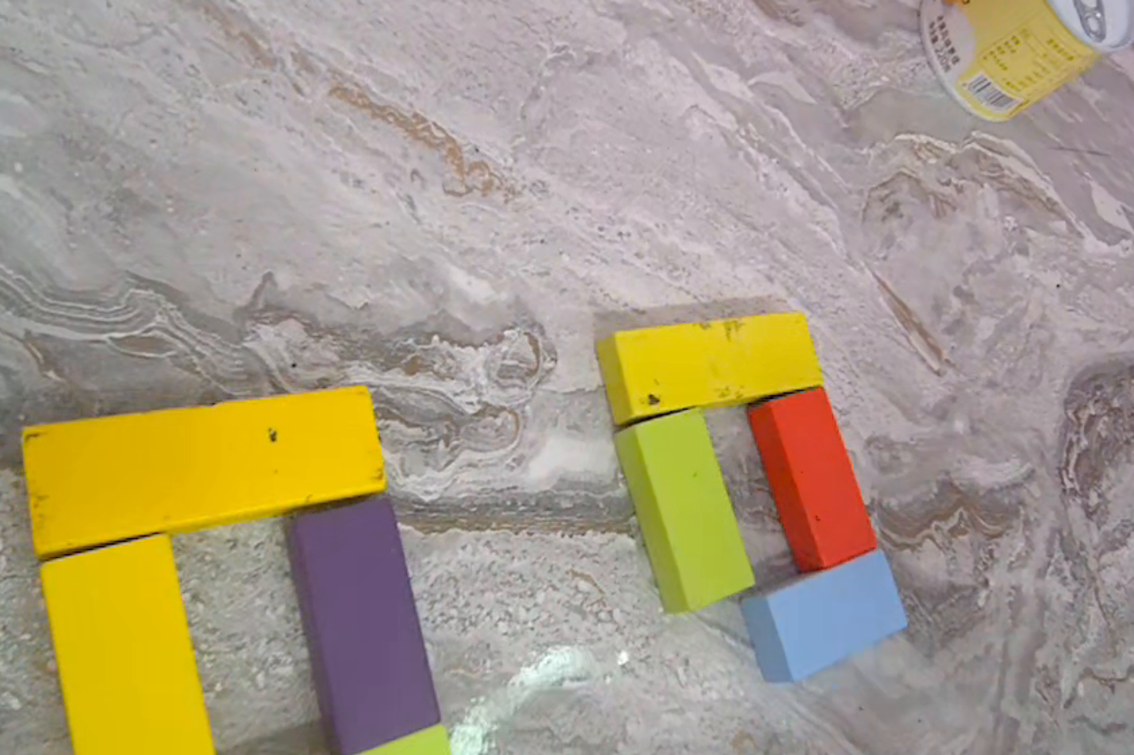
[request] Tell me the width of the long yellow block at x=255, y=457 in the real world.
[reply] Just about 0.030 m.
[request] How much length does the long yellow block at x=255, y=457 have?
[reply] 0.089 m or so.
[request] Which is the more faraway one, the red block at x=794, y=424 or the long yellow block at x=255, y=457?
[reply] The red block, by depth.
